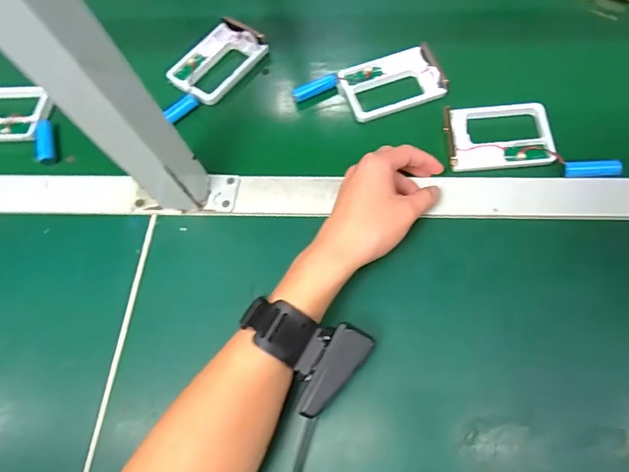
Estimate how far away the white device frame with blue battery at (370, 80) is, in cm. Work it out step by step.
Edges: (296, 103), (435, 59)
True span ~ 15.2 cm
Span in the image = sqrt((435 - 296)**2 + (103 - 59)**2) = 146 px
Focal length ~ 460 px
Distance = focal length * true span / span in the image = 460 * 15.2 / 146 = 47.9 cm
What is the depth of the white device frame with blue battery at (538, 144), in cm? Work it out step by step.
Edges: (449, 153), (622, 162)
True span ~ 16.3 cm
Span in the image = sqrt((622 - 449)**2 + (162 - 153)**2) = 173 px
Distance = focal length * true span / span in the image = 460 * 16.3 / 173 = 43.3 cm
